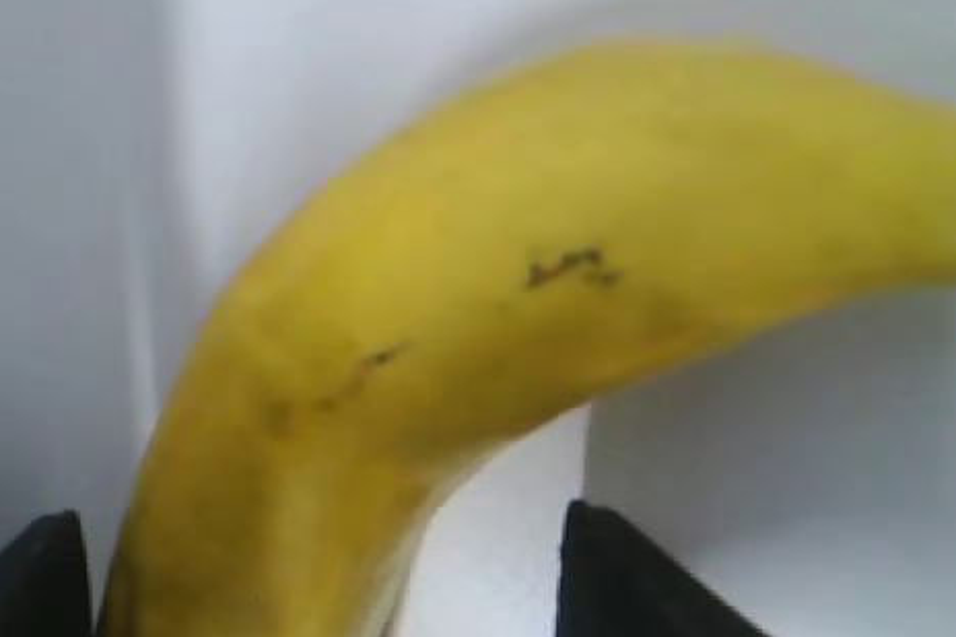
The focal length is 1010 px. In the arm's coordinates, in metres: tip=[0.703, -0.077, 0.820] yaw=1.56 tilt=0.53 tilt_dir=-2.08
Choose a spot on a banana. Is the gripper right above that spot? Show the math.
Banana: at (627, 207)
Spot straight below the gripper: (322, 582)
Offset right in the picture ≈ 0.034 m
Offset up in the picture ≈ 0.045 m
Picture right, in the arm's axes = (cos(yaw), sin(yaw)) = (cos(1.56), sin(1.56)) = (0.011, 1.000)
Picture up, in the arm's axes = (-sin(yaw), cos(yaw)) = (-1.000, 0.011)
Move = offset right * picture right + offset up * picture up = 0.034 * (0.011, 1.000) + 0.045 * (-1.000, 0.011) = (-0.045, 0.034) m
Goal = tip + move = (0.703, -0.077) + (-0.045, 0.034) = (0.658, -0.043) m
Length of the move = sqrt((-0.045)^2 + 0.034^2) = 0.056 m
Lined up (within 0.02 m)? 0.056 >= 0.02, so no
